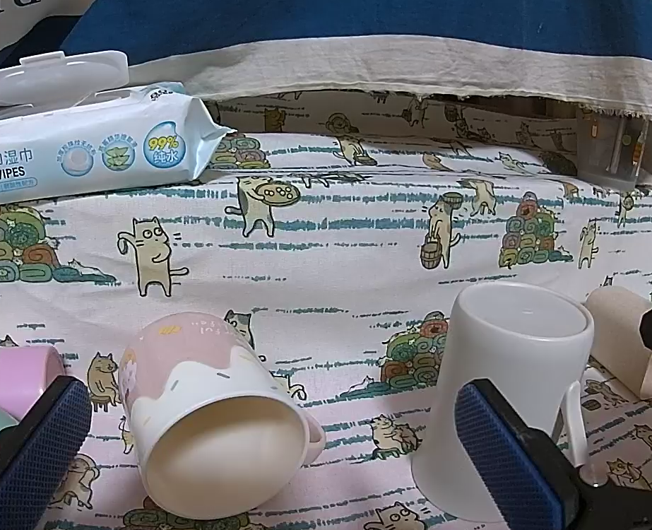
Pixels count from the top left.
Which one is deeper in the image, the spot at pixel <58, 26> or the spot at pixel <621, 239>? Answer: the spot at pixel <621, 239>
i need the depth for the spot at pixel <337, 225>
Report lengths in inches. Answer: 11.0 inches
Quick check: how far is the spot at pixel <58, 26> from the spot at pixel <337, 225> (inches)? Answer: 10.3 inches
